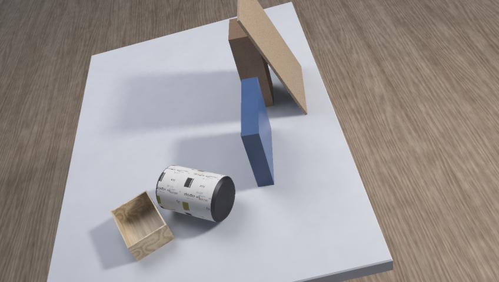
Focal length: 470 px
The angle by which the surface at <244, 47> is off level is 90 degrees.
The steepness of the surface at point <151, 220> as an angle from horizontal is 0 degrees.
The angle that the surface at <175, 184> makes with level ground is 21 degrees.
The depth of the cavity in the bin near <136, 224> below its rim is 3.8cm.
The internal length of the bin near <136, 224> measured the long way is 8.3cm.
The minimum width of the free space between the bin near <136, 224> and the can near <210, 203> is 0.5cm.
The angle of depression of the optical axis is 45 degrees.
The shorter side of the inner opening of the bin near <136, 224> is 6.2cm.
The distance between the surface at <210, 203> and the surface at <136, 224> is 16.2cm.
